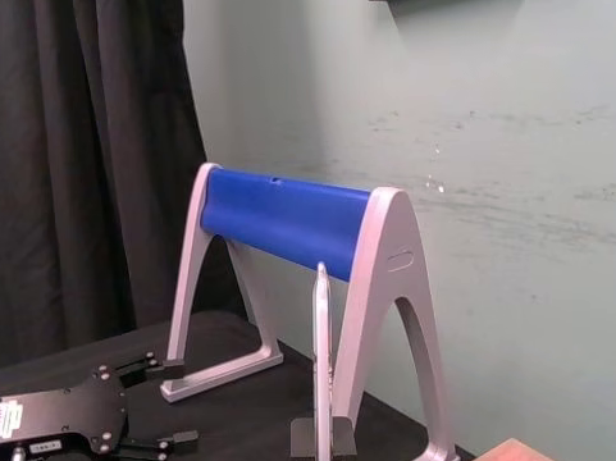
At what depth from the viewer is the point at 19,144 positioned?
3.310ft

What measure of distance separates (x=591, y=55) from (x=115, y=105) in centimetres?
73.8

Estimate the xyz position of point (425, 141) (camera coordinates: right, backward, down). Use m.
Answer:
(0.181, -0.791, -0.137)

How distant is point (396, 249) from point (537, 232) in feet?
1.280

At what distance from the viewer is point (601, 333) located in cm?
62.3

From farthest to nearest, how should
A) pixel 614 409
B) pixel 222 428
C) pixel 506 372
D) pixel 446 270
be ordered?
pixel 446 270 → pixel 506 372 → pixel 614 409 → pixel 222 428

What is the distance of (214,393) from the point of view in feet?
1.967

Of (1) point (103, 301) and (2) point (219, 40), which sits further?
(2) point (219, 40)

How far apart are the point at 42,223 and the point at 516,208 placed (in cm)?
90.3

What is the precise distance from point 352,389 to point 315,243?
118 millimetres

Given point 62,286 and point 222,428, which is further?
point 62,286

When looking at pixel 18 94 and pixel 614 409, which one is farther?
pixel 18 94

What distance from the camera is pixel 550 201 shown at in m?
0.646

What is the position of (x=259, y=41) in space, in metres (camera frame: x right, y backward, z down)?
(-0.108, -1.117, -0.414)

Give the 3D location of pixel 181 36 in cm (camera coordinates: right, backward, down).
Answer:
(-25.9, -103.1, -39.5)

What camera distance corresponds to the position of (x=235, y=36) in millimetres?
1194

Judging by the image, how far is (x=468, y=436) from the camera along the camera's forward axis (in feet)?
2.734

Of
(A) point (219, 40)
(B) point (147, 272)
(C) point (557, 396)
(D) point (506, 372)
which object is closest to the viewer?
(C) point (557, 396)

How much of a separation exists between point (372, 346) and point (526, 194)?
412 mm

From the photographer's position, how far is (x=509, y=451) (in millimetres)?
402

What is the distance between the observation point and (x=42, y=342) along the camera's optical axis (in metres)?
1.069

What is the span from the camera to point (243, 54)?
3.861ft

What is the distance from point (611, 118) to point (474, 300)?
313 mm
